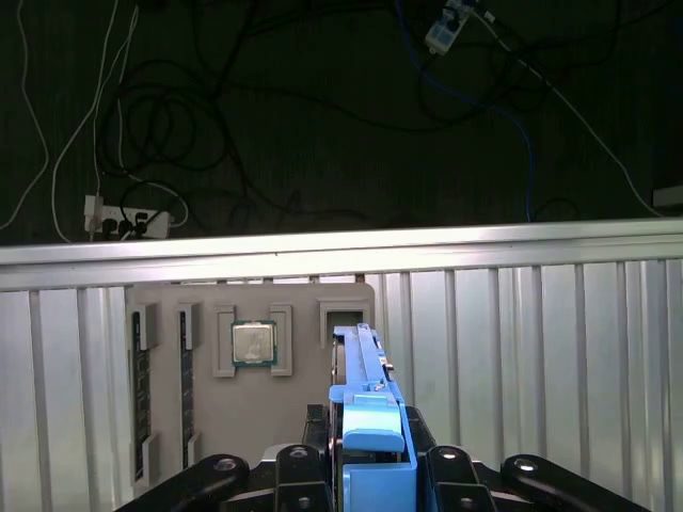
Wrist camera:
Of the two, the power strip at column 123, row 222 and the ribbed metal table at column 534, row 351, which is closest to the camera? The ribbed metal table, I think.
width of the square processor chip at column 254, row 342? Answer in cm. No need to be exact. Just about 4 centimeters.
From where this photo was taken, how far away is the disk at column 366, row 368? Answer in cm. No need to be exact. I'd say 17 centimeters.
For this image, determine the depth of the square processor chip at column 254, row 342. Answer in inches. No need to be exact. Roughly 14 inches from the viewpoint.
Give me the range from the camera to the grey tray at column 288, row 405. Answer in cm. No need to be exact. I'd estimate 36 centimeters.
